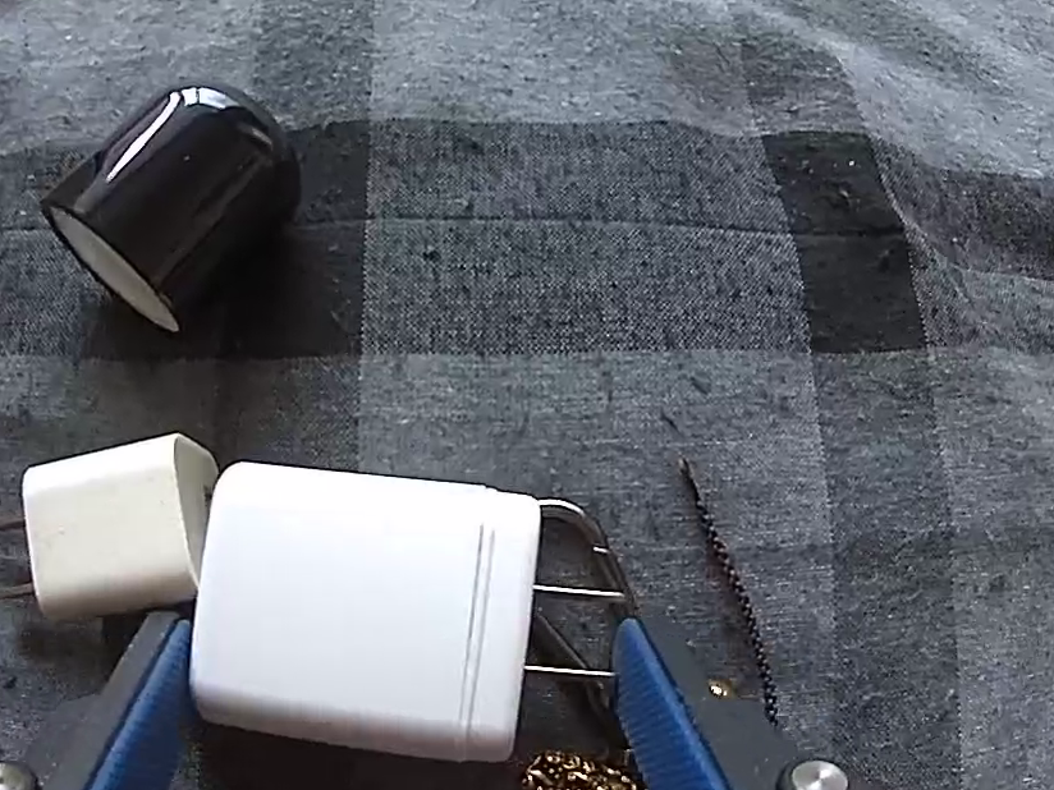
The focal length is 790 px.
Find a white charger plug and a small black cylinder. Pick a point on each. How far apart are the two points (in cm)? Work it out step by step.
White charger plug: at (363, 609), depth: about 11.3 cm
Small black cylinder: at (193, 177), depth: about 12.9 cm
Gap across the image: about 7.6 cm
Depth gap = 12.9 - 11.3 = 1.6 cm
Total distance = sqrt(gap across the image^2 + depth gap^2) = sqrt(7.6^2 + 1.6^2) = 7.8 cm
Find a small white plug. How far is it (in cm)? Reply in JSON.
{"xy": [115, 523], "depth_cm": 11.8}
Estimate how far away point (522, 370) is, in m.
0.14
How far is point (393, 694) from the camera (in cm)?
10.9
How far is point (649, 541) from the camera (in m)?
0.13
